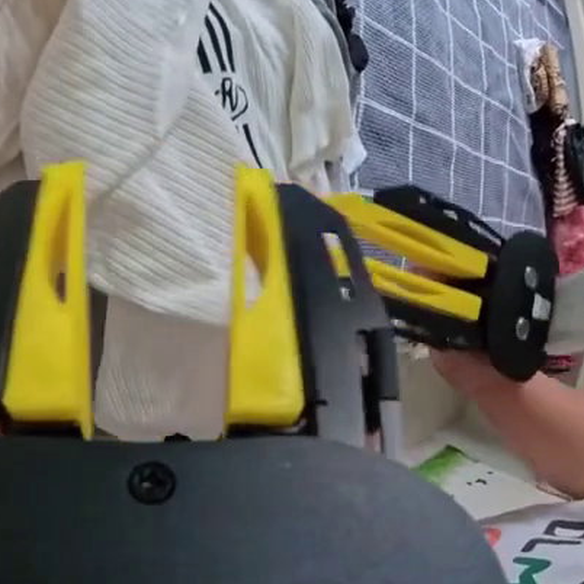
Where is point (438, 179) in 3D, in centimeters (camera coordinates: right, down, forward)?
(34.5, -23.5, 91.9)

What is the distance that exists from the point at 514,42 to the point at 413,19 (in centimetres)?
68.6

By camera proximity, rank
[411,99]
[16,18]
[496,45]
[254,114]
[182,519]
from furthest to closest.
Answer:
1. [496,45]
2. [411,99]
3. [254,114]
4. [16,18]
5. [182,519]

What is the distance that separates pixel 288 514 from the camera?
5.7 cm

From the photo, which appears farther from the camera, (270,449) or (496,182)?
(496,182)

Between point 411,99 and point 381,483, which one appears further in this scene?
point 411,99

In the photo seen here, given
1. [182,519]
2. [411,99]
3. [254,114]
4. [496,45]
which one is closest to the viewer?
[182,519]

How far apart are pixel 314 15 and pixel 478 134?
85.6 centimetres

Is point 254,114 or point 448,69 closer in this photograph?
point 254,114

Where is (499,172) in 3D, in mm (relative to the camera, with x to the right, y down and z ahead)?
(638, -306, 1157)

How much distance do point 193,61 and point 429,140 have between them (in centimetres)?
73.5

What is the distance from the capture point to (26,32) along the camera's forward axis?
19.9 cm

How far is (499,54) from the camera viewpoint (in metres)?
1.097

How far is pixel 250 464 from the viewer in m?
0.060

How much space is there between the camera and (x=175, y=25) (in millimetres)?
243

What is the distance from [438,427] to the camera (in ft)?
8.201

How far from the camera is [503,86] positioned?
1.128 meters

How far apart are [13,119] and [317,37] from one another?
0.293 meters

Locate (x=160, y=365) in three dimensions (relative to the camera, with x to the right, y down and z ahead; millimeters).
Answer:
(-100, 61, 318)

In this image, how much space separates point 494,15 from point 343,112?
1136 mm

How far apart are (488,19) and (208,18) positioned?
1184 mm

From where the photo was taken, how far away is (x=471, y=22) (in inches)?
38.37

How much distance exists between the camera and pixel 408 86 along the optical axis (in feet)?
2.592
